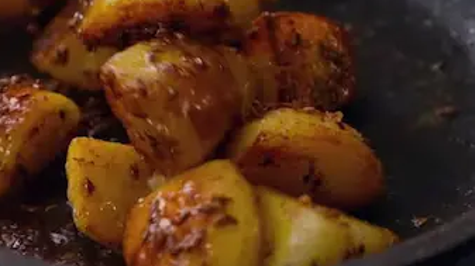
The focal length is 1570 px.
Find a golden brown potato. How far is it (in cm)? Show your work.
Location: (309, 156)
Edges: (236, 135), (382, 179)
Size in pixels = sqrt((382 - 236)^2 + (179 - 135)^2) = 152 px
Actual size: about 4.6 cm
Distance from the camera = focal length * actual size / size in pixels = 1570 * 4.6 / 152 = 47.5 cm
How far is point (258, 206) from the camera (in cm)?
44.9
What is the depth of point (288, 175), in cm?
47.1
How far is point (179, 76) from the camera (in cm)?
45.9
